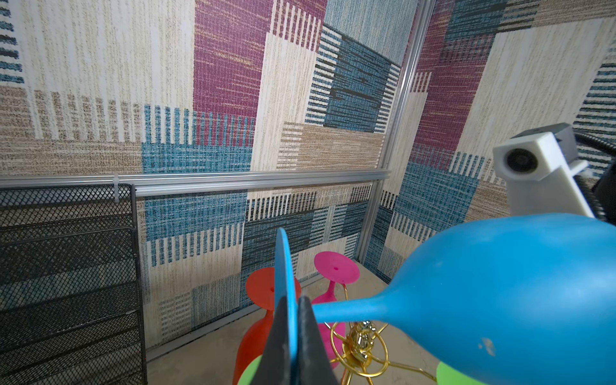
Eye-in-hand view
what is distance of point column 483, row 276 to the camera
(Unit: mm) Reply in plain English.
About 94 millimeters.
How far does the camera sit from point column 324, row 149 (mm)? Reply in plain English.
Approximately 648 millimeters.
How far does point column 153, row 305 lie from the point of view of this shot (mm)? Reply in plain English.
Roughly 485 millimeters.
depth of point column 465, row 280
(Unit: mm) Reply in plain English.
I'd say 96 millimeters.
